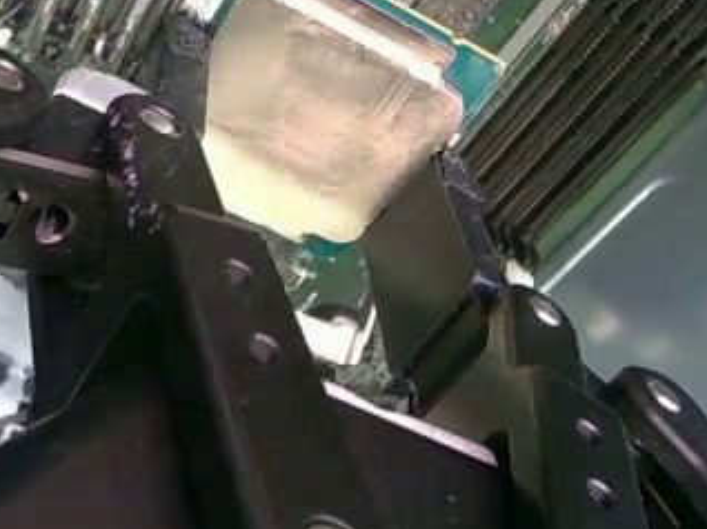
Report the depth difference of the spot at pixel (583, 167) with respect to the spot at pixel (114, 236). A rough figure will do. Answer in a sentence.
The spot at pixel (583, 167) is farther by 15cm.
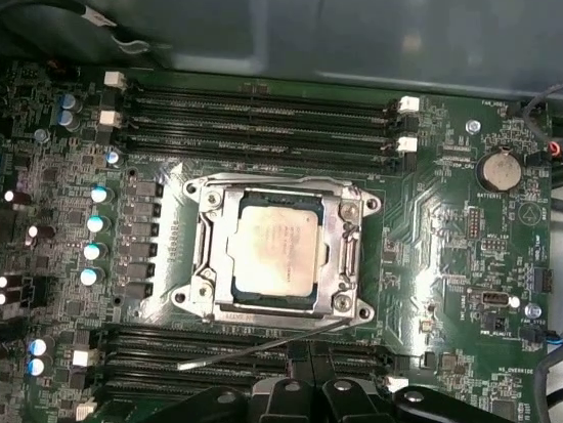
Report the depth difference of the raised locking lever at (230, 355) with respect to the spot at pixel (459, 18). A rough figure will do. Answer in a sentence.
The raised locking lever at (230, 355) is farther by 5cm.
